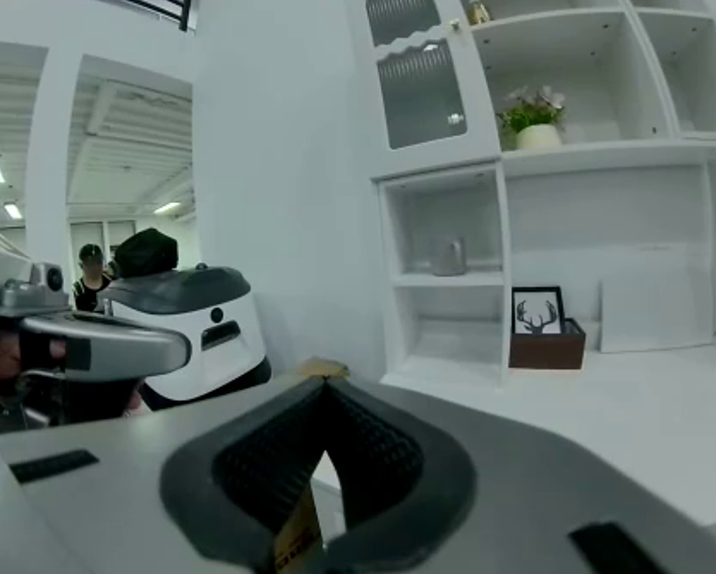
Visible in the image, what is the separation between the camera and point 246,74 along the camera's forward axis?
102.1 cm

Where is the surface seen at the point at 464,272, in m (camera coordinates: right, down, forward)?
(0.259, -0.032, 0.614)

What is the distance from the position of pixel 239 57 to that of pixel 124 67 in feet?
2.618

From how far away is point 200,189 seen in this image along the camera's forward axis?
1358 mm

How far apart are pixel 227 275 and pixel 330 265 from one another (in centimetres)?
40.1

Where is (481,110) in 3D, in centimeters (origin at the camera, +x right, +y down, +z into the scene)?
(26.6, -35.6, 44.4)

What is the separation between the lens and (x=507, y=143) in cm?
58.6

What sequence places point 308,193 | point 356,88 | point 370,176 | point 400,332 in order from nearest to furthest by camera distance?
1. point 370,176
2. point 400,332
3. point 356,88
4. point 308,193

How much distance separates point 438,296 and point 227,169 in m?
1.223

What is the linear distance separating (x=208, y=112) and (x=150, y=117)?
124.0 cm

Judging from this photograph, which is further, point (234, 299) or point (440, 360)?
point (234, 299)

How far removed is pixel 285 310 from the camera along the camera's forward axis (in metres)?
1.158

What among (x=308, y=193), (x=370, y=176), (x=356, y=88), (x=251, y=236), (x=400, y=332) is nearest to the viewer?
(x=370, y=176)

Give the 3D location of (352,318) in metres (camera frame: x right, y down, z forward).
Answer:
(-0.019, 0.122, 0.990)

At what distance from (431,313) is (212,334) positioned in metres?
0.737

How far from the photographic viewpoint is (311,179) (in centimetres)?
96.2

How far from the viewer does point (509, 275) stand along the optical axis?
0.517 metres

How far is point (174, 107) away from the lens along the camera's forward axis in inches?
65.31

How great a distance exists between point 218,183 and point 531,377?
1.594 metres

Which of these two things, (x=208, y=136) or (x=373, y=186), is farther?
(x=208, y=136)

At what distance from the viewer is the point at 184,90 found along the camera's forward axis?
1309 mm

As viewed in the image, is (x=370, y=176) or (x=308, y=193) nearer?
(x=370, y=176)

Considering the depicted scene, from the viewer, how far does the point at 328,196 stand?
3.085 feet
